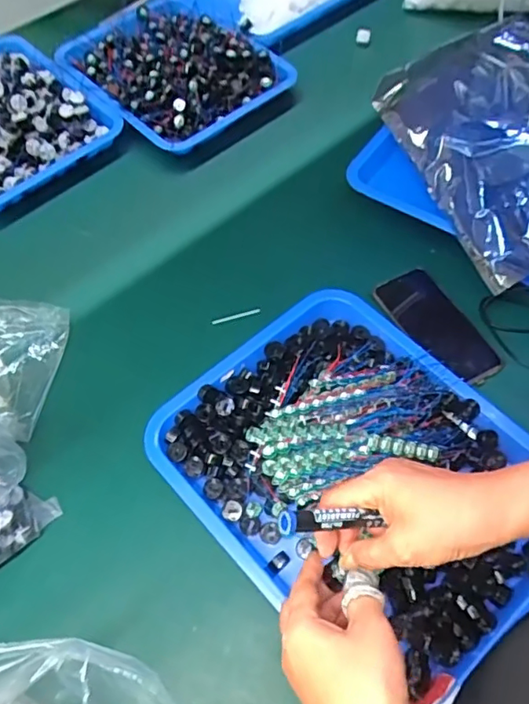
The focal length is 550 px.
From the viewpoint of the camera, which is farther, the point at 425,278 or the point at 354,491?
the point at 425,278

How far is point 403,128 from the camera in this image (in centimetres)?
69.6

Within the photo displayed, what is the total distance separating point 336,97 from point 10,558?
0.803 meters

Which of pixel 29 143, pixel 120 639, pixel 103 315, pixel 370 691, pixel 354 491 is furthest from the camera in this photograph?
pixel 29 143

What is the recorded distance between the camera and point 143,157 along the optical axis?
0.795 meters

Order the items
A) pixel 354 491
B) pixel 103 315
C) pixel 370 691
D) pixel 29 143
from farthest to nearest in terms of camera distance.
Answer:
1. pixel 29 143
2. pixel 103 315
3. pixel 354 491
4. pixel 370 691

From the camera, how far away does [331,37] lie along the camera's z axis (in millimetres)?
863

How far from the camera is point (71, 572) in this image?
55.8cm

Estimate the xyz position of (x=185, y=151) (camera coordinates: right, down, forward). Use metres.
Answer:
(-0.111, -0.280, 0.793)

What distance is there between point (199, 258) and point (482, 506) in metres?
0.486

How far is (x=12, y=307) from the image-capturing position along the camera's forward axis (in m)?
0.684

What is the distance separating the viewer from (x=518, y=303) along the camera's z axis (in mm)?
668

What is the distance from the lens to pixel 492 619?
0.481m

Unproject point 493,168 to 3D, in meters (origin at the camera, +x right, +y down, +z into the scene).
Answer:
(0.275, -0.220, 0.677)

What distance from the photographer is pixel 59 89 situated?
0.837m

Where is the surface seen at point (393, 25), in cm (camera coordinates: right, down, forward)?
(19.4, -48.8, 86.0)

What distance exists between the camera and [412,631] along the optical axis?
0.484 meters

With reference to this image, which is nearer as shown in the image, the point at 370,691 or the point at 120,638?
the point at 370,691

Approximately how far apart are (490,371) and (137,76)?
0.632 m

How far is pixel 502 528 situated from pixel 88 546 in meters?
0.425

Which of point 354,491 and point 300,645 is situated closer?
point 300,645

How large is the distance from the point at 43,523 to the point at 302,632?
334 millimetres

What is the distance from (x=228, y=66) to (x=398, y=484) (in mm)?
691
